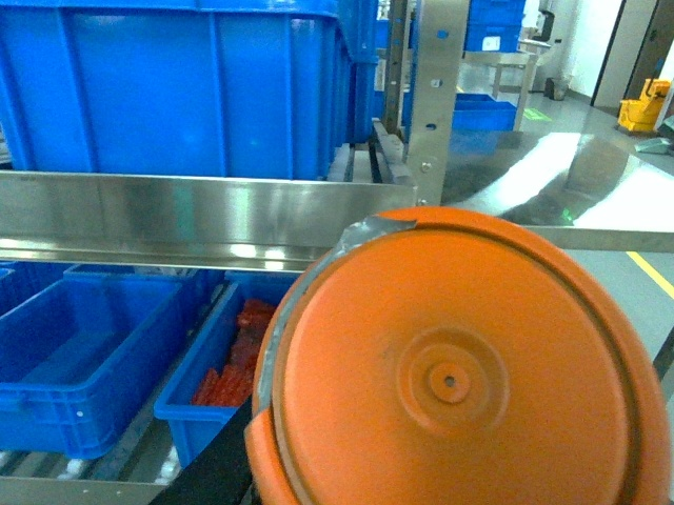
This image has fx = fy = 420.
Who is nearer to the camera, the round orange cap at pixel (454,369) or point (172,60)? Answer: Looking at the round orange cap at pixel (454,369) and point (172,60), what sits nearer the lens is the round orange cap at pixel (454,369).
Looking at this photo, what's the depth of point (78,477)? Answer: The camera is separated from point (78,477) by 736 millimetres.
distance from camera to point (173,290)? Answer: Point (173,290) lies at roughly 1046 millimetres from the camera.
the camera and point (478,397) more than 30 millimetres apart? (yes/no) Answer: yes
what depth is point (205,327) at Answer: Point (205,327) sits 892 millimetres from the camera.
